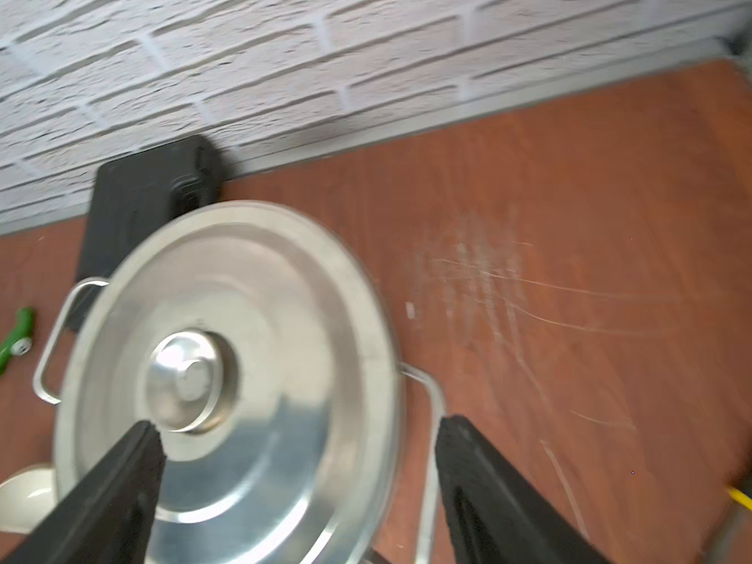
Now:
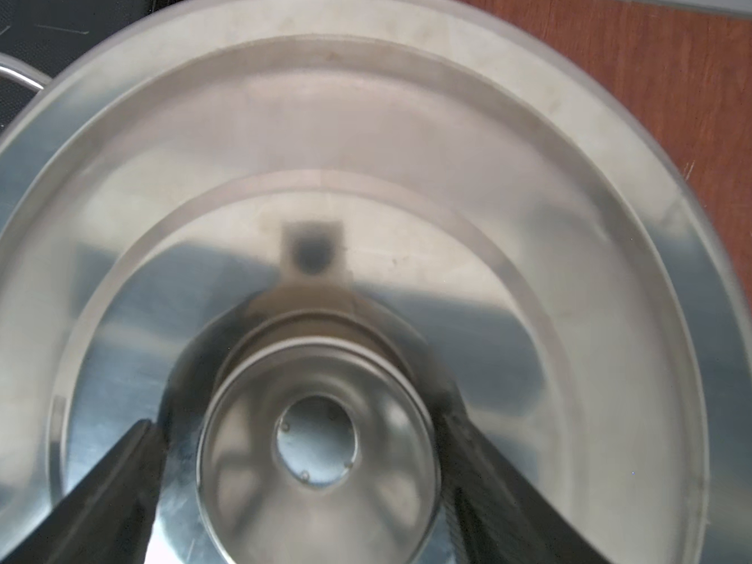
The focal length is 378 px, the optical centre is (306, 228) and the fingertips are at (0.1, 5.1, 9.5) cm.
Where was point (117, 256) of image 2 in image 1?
[122, 335]
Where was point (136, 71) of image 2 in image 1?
[134, 269]
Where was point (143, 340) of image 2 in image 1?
[135, 365]
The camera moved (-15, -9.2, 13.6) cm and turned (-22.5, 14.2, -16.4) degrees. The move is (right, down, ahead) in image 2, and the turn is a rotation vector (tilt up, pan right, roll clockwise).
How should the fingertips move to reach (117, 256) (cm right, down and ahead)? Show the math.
Match in image 1: (122, 335)
Lens distortion: small, but non-square pixels can throw off triangulation
Estimated depth ≈ 11.0 cm
Right of the camera = (x − centre x) × depth ÷ focal length = (117 − 306) × 11.0 ÷ 378 = -5.5 cm
Down from the camera = (y − centre y) × depth ÷ focal length = (256 − 228) × 11.0 ÷ 378 = 0.8 cm
From the fingertips = (right, down, depth) − fingertips = (-5.5, 0.8, 11.0) − (0.1, 5.1, 9.5) = (-5.6, -4.3, 1.5) cm
Between the fingers? no
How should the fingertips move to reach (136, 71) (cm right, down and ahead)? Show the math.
Match in image 1: (134, 269)
Lens distortion: small
Without the rotation = (134, 269) rotated by (22.5, -14.2, 16.4) degrees = (4, 32)
Parallax in x = 4 − 136 = -132 px
Pixels from centre = 4 − 306 = -302 px
Depth = (focal length × move right − pixels from centre × move ahead) ÷ parallax = (378 × (-15) − (-302) × 13.6) ÷ (-132) = (-5670 − (-4107.2)) ÷ (-132) = -1562.8 ÷ (-132) = 11.8 cm
Right of the camera ≈ -5.3 cm
Down from the camera ≈ -4.6 cm
From the fingertips = (right, down, depth) − fingertips = (-5.3, -4.6, 11.8) − (0.1, 5.1, 9.5) = (-5.4, -9.7, 2.3) cm
Between the fingers? no
